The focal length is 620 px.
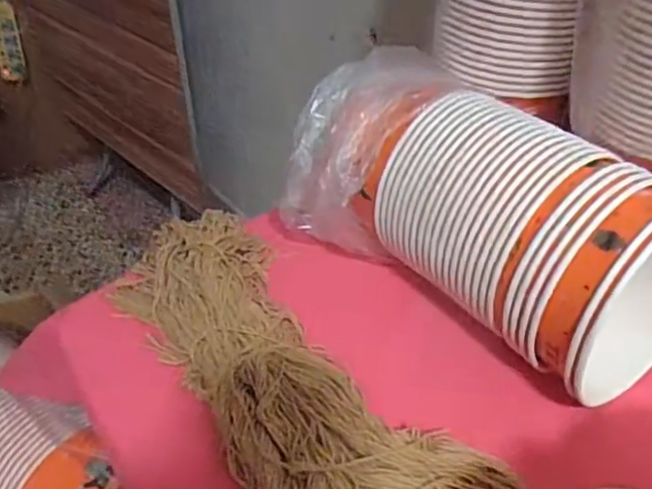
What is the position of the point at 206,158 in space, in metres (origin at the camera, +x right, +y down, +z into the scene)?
(-0.303, -0.219, 1.591)

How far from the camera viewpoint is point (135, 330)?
0.52m

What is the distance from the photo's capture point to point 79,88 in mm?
2130

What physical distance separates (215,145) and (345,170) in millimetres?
1104

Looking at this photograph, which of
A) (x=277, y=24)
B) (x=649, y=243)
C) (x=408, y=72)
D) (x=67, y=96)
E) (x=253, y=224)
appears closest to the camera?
(x=649, y=243)

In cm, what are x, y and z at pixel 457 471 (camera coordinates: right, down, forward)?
(8.4, 14.5, 38.7)

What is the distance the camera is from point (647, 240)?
370mm

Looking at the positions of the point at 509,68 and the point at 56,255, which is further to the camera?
the point at 56,255

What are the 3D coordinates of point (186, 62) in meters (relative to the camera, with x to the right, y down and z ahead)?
(-0.325, -0.426, 1.465)

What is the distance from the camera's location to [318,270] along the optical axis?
0.59m

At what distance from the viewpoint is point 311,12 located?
152.2 cm

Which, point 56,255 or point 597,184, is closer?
point 597,184

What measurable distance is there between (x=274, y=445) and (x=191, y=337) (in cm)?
12.2

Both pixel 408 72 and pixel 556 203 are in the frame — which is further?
pixel 408 72

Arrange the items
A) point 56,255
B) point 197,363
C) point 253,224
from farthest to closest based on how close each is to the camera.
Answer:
1. point 56,255
2. point 253,224
3. point 197,363

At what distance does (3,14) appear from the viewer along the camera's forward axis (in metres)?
1.97

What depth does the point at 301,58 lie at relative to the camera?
1.58m

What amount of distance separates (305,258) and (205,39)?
3.362ft

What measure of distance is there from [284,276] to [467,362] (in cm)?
18.8

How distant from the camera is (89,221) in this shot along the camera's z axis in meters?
2.00

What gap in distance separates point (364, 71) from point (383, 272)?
0.615 feet

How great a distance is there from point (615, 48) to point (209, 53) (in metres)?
1.17

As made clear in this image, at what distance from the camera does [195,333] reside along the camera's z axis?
484 mm
